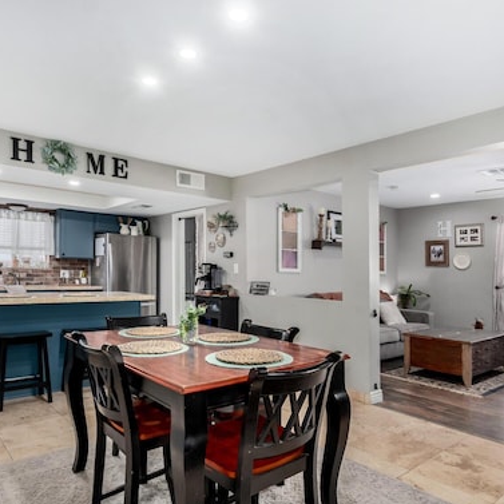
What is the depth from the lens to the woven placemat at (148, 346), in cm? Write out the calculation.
Edge pixels: (118, 347), (187, 347)
Actual size parallel to the image plane: about 36.0 cm
Size in pixels = 187 - 118 = 69 px
Focal length: about 410 px
Depth = focal length * actual size / size in pixels = 410 * 36.0 / 69 = 213.9 cm
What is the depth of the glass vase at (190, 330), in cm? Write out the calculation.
Edge pixels: (189, 320), (189, 344)
Actual size parallel to the image plane: about 14.4 cm
Size in pixels = 344 - 320 = 24 px
Depth = focal length * actual size / size in pixels = 410 * 14.4 / 24 = 246.0 cm
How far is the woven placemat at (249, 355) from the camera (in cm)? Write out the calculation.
Edge pixels: (216, 358), (283, 355)
Actual size parallel to the image plane: about 32.0 cm
Size in pixels = sqrt((283 - 216)^2 + (358 - 355)^2) = 67 px
Depth = focal length * actual size / size in pixels = 410 * 32.0 / 67 = 195.8 cm
